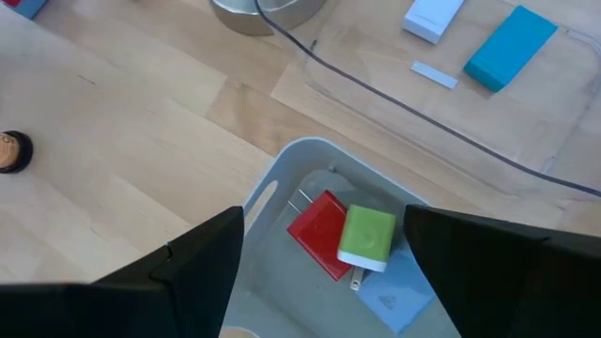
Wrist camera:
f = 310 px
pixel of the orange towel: No orange towel in this image
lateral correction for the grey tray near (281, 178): 2.4 centimeters to the left
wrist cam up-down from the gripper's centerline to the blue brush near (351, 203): No blue brush in view
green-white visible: True
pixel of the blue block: (394, 296)
